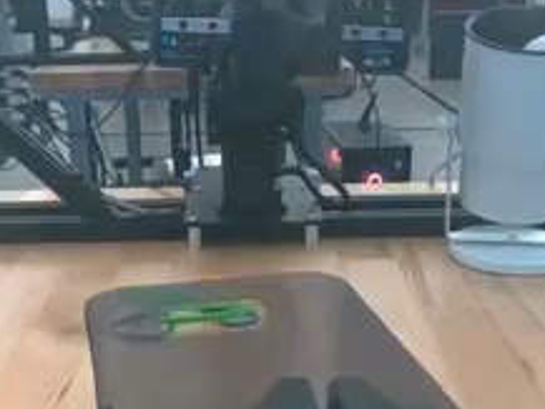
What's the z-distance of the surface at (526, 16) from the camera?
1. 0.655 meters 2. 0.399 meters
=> 1.
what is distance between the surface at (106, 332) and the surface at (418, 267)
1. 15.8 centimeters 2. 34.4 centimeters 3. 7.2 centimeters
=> 2.
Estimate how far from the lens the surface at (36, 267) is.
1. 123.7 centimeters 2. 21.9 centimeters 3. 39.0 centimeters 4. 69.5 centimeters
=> 4.
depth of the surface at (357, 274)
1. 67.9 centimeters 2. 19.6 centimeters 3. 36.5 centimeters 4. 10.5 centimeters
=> 1.
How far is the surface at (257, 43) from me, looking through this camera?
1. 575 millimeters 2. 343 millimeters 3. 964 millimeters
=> 1.
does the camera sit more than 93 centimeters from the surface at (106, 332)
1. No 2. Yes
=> 1.
